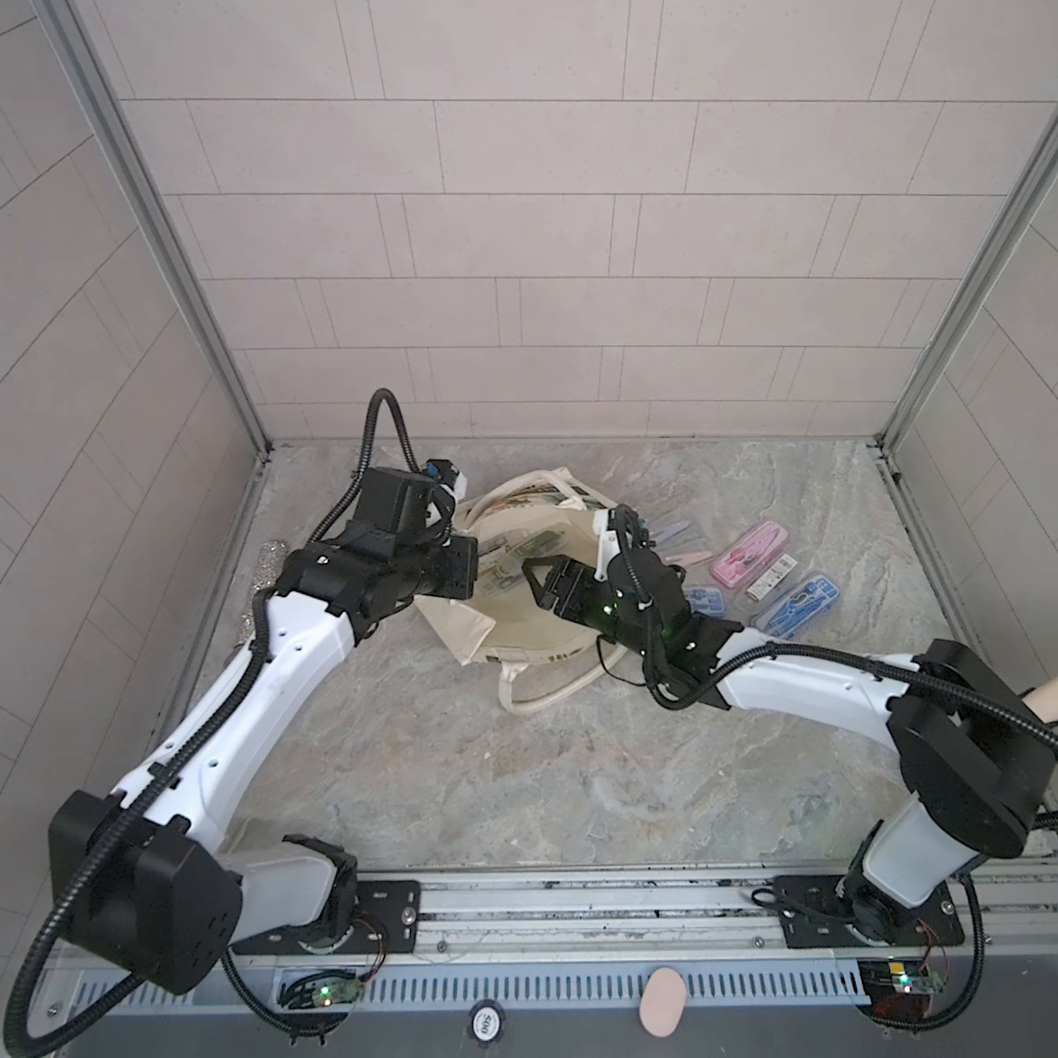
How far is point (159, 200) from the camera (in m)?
0.890
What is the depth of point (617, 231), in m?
0.950
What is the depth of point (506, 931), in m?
0.725
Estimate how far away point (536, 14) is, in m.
0.746
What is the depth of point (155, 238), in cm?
90.9
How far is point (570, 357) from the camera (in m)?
1.115
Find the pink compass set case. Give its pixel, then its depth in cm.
(733, 571), 102.3 cm
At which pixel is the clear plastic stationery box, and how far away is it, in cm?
(781, 568), 101.3 cm
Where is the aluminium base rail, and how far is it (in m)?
(573, 941), 0.723 m
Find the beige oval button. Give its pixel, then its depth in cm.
(664, 995), 67.5 cm
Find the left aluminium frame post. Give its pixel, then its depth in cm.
(57, 4), 72.2 cm
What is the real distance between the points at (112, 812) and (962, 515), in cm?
113.3
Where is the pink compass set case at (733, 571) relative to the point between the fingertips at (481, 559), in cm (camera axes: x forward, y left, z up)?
23.2, -36.6, -4.1
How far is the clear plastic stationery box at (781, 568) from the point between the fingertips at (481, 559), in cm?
49.1
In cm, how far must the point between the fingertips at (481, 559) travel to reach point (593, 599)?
14.8
